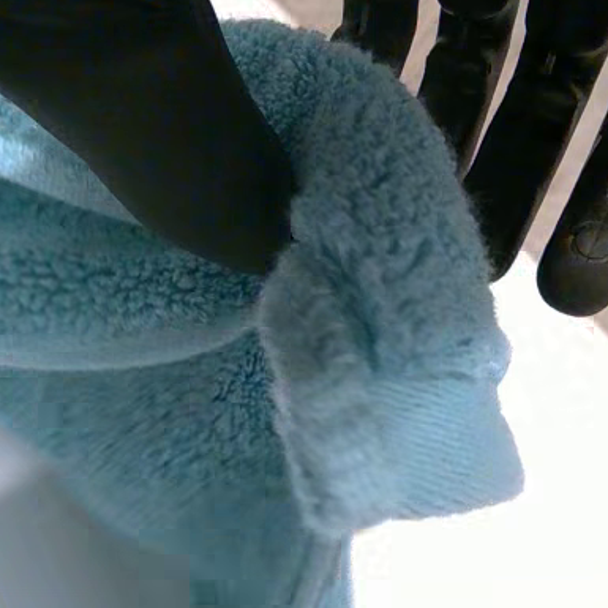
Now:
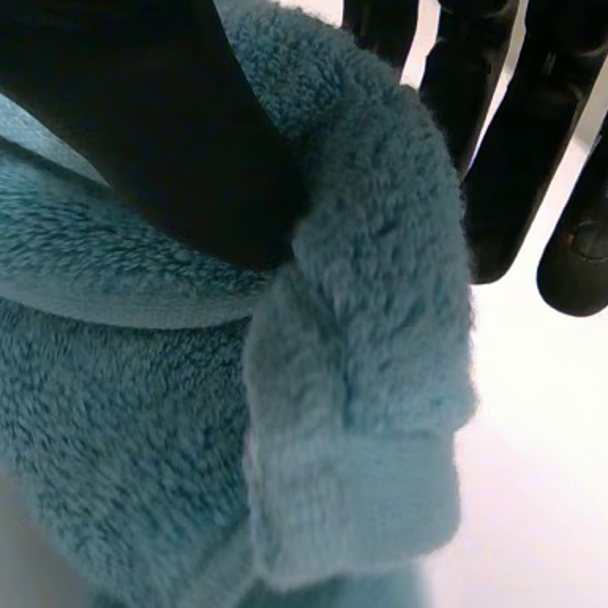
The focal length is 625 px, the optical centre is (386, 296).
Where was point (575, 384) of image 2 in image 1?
[531, 537]
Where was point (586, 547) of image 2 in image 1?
out of view
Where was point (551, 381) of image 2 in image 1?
[508, 537]
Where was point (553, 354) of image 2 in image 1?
[510, 508]
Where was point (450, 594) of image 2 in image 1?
out of view
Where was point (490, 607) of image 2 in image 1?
out of view
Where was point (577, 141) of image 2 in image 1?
hidden
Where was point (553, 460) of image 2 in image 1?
out of view
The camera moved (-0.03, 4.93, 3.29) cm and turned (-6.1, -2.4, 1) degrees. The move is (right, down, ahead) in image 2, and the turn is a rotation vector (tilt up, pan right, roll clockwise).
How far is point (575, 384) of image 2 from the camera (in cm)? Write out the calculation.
In image 1: (531, 537)
Lens distortion: small
Without the rotation = (531, 537) rotated by (6.1, 2.4, -1) degrees = (557, 463)
Disparity in y = 463 - 384 = 79 px
Pixels from centre = 463 - 296 = 167 px
Depth = (focal length × move down - pixels from centre × move ahead) / disparity = (625 × 4.93 - 167 × 3.29) / 79 = (3081.25 - 549.43) / 79 = 2531.82 / 79 = 32.0 cm
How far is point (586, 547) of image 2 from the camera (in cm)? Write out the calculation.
In image 1: out of view, so can't triangulate
Estimated depth ≈ 24.6 cm
